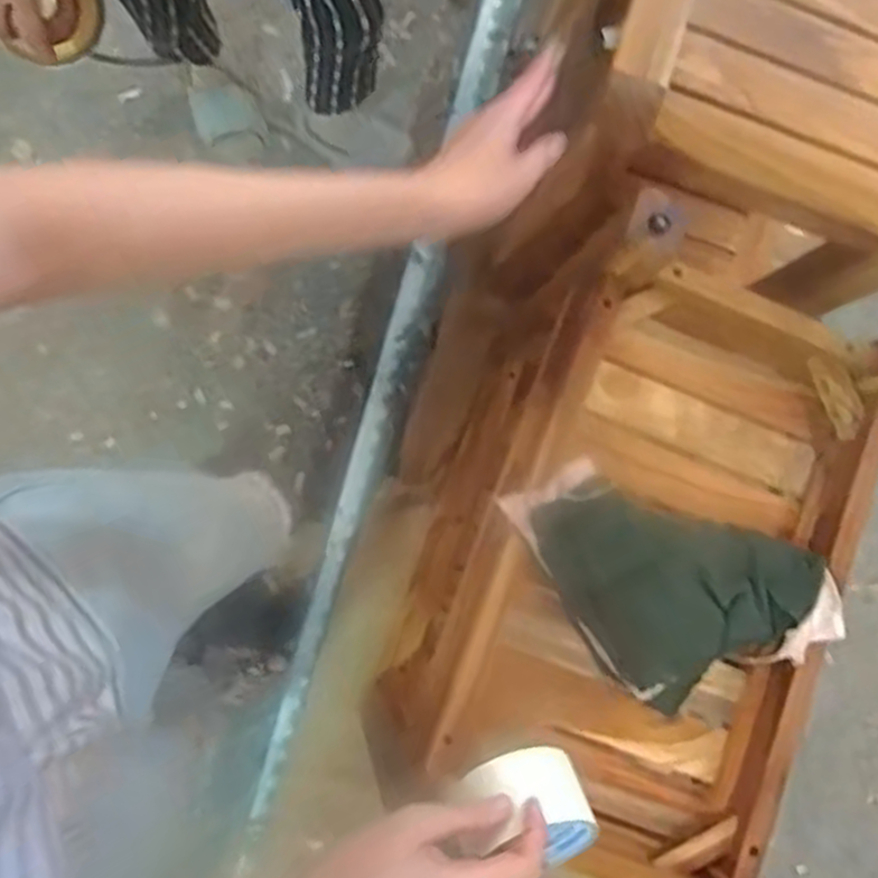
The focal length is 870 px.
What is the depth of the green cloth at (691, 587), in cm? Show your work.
Edge pixels: (536, 487), (676, 714)
Real size ≈ 21.4 cm
Apparent size = √((676 − 536)² + (714 − 487)²) = 267 px
Distance from the camera = focal length × real size / apparent size = 870 × 21.4 / 267 = 69.7 cm
